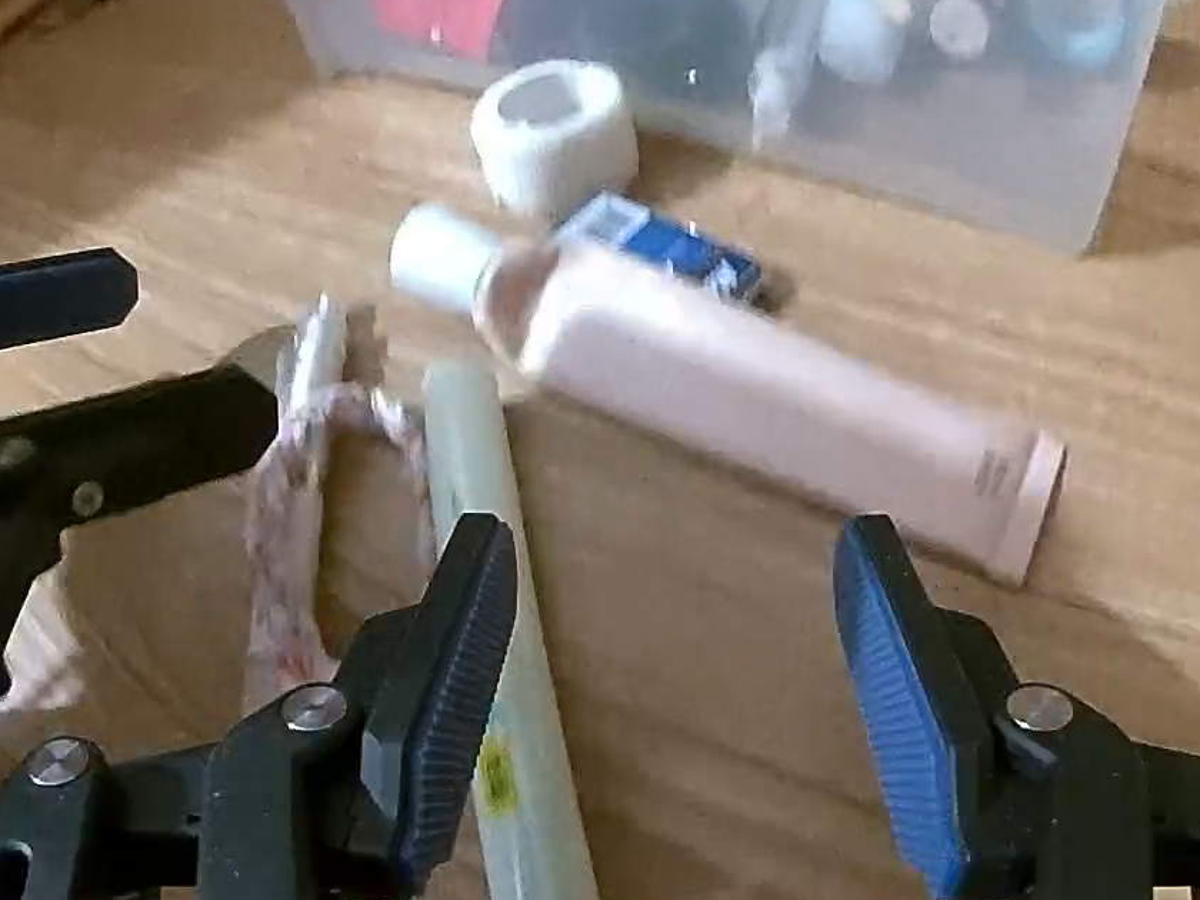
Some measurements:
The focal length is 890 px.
> Tell me which of the pale green tube at pixel (529, 816) and the small tape roll at pixel (553, 133) sits nearer to the lens. Reply in plain English.
The pale green tube is closer to the camera.
> The small tape roll at pixel (553, 133) — how wide is it in reality? Report lengths in centimetres. Reply in plain English.
That'd be about 3.7 cm.
> what is distance between the pale green tube at pixel (529, 816) and the small tape roll at pixel (553, 133)
Report lengths in centimetres. Reply in plain English.
Approximately 14.5 cm.
